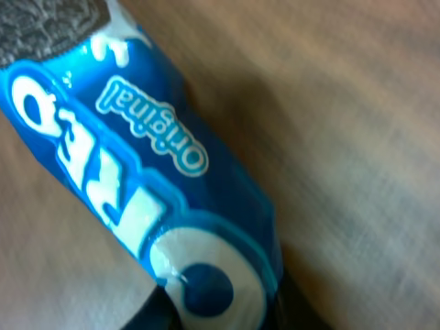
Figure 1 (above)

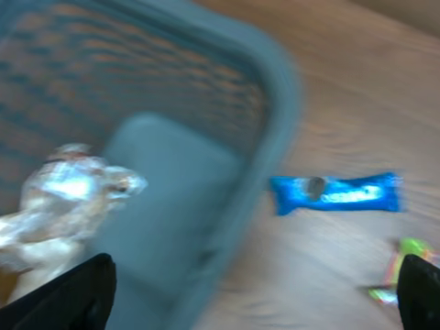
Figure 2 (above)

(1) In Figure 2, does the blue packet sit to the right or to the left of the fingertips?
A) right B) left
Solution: A
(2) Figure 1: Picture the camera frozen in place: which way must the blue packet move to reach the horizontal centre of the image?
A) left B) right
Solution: B
